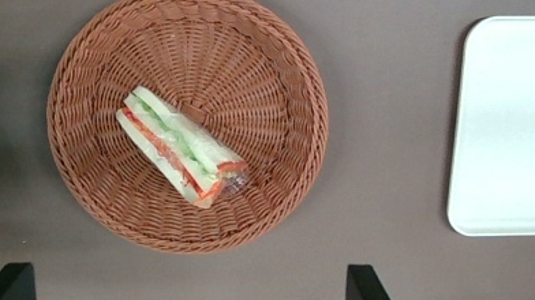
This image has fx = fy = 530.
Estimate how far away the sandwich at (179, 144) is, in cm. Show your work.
Actual size ≈ 5.8 cm
Edges: (157, 167), (199, 125)
Apparent size = sqrt((199 - 157)^2 + (167 - 125)^2) = 59 px
Distance from the camera = focal length * actual size / apparent size = 530 * 5.8 / 59 = 52.1 cm
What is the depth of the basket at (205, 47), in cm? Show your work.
Actual size ≈ 28.8 cm
Edges: (48, 119), (326, 119)
Apparent size = 326 - 48 = 278 px
Distance from the camera = focal length * actual size / apparent size = 530 * 28.8 / 278 = 54.9 cm
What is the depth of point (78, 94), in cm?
56.4
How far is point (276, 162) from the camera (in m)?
0.600
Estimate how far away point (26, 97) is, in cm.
59.6
